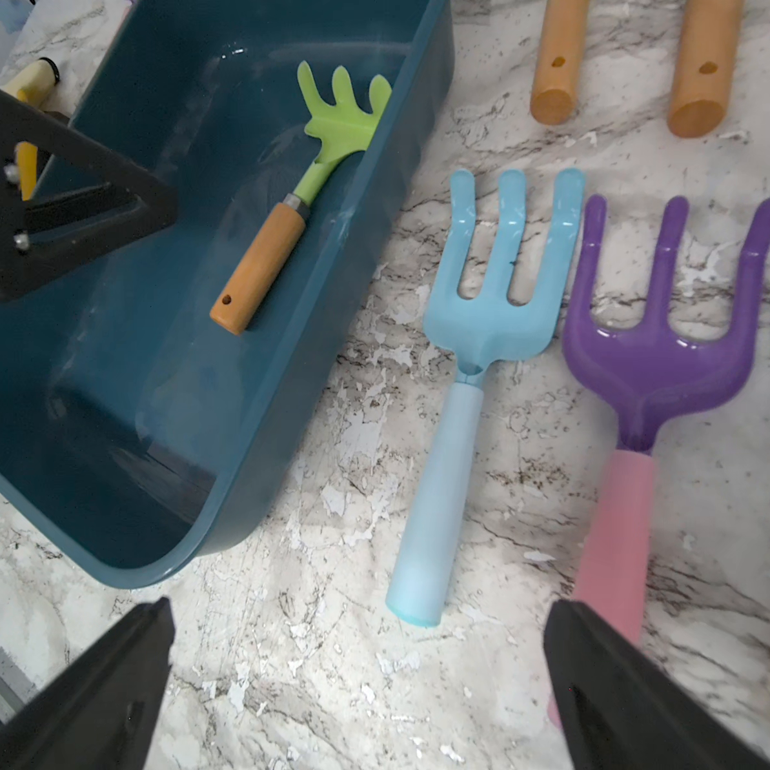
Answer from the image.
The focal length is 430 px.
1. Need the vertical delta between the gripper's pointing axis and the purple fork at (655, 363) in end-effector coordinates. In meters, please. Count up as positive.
0.012
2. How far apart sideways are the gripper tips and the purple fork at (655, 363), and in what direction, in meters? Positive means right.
0.131
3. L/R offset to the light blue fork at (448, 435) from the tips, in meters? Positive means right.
0.046
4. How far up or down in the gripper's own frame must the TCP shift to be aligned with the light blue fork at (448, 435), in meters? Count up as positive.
-0.022
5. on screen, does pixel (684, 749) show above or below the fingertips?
below
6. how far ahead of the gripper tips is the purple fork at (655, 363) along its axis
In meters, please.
0.108
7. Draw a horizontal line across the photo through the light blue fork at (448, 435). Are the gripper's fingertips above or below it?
below
